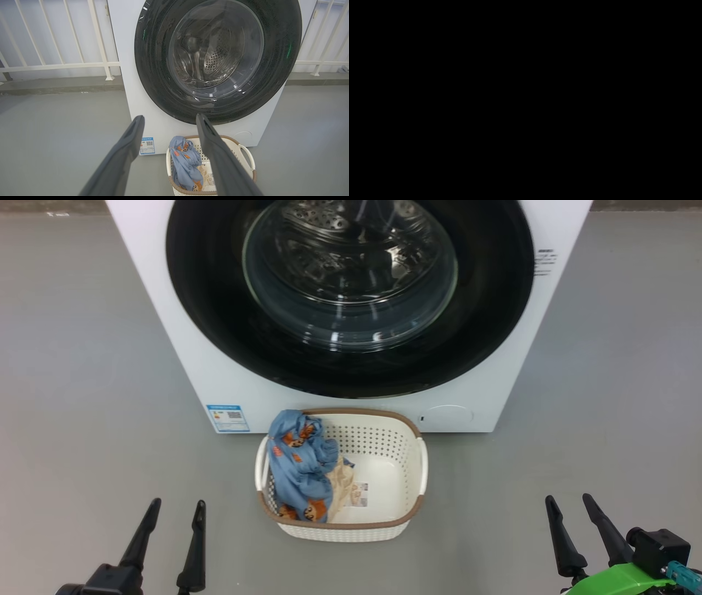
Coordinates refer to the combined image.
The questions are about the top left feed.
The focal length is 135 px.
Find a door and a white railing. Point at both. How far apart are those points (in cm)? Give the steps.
Door: at (153, 68), depth ≈ 39.0 cm
White railing: at (54, 65), depth ≈ 102.8 cm
Difference across the image ≈ 89.9 cm
Depth difference = 102.8 - 39.0 = 63.8 cm
Distance = √(difference across the image² + depth difference²) = √(89.9² + 63.8²) = 110.2 cm
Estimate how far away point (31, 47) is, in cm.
95.7
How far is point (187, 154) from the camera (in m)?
0.436
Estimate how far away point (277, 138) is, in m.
0.691
